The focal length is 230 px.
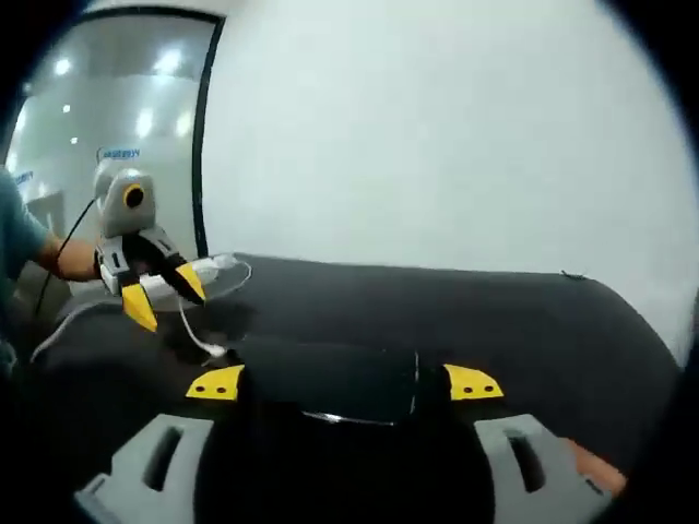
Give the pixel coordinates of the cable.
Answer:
[214,350]

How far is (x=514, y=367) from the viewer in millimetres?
124

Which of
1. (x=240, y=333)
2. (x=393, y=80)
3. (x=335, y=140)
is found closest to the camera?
(x=240, y=333)

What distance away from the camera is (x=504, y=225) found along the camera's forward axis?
338 millimetres

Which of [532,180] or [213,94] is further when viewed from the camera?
[213,94]

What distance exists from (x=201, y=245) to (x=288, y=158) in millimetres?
724

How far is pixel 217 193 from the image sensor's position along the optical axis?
838 millimetres

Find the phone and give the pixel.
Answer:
(317, 377)

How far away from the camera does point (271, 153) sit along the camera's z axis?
61.8cm

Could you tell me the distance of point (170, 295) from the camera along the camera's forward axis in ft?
1.15

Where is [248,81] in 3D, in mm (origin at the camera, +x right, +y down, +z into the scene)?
(-380, -684, 616)

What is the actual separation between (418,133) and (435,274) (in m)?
0.27

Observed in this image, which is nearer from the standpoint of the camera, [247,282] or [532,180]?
[532,180]

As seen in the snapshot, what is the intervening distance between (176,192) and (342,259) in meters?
0.93

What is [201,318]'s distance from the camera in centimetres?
25.6

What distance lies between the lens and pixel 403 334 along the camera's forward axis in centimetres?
19.2

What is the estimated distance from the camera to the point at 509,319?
19.4 cm

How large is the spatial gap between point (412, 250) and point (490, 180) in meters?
0.21

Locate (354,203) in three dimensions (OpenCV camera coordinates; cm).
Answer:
(1.3, -12.9, 50.4)
